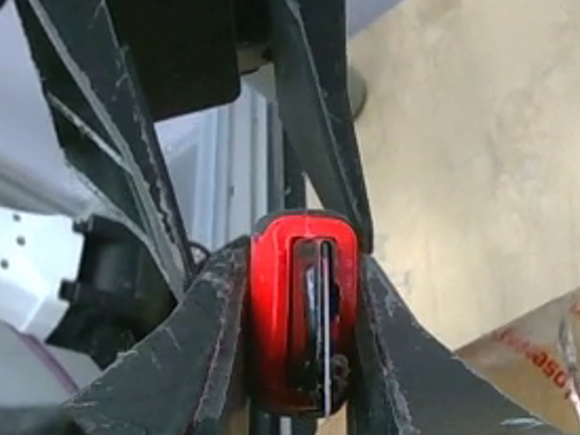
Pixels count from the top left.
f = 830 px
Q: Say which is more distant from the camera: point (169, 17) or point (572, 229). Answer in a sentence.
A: I think point (572, 229).
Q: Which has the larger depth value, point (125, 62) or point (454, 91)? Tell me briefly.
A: Point (454, 91).
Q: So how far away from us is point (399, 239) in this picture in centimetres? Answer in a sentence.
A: Point (399, 239) sits about 55.9 centimetres away.
